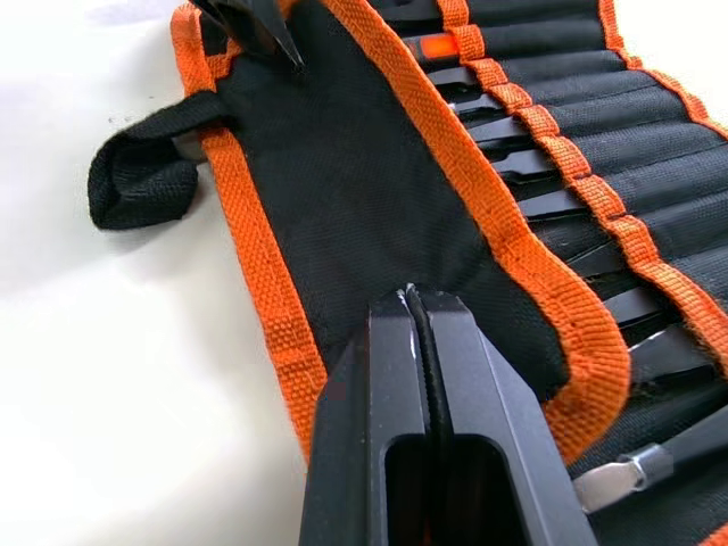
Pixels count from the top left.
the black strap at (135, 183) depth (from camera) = 115 mm.
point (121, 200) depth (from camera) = 111 mm.
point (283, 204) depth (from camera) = 118 mm.
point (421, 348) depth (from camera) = 71 mm.
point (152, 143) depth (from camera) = 120 mm.
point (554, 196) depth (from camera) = 114 mm.
